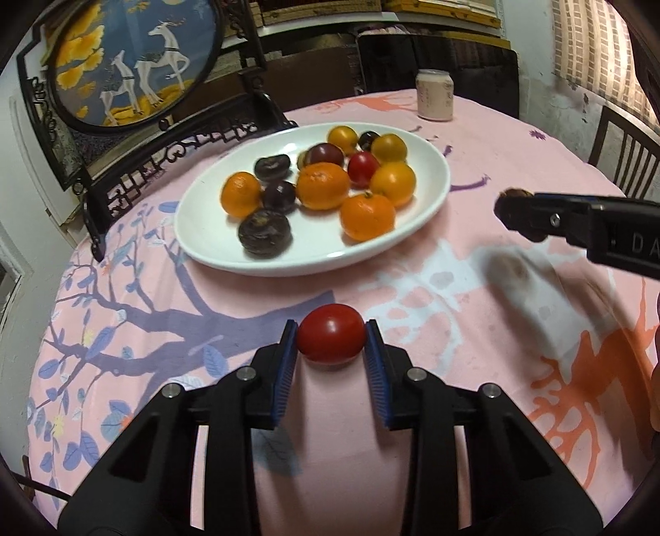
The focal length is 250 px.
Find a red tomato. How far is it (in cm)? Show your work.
Pixel: (331, 334)
Opposite edges: (297, 336), (365, 333)
Size in the image = √((365 − 297)² + (336 − 333)²) = 68 px
True size ≈ 3.2 cm
Depth = focal length × true size / size in the image = 250 × 3.2 / 68 = 11.8 cm
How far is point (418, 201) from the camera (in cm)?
19.4
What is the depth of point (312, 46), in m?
0.84
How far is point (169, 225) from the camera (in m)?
0.26
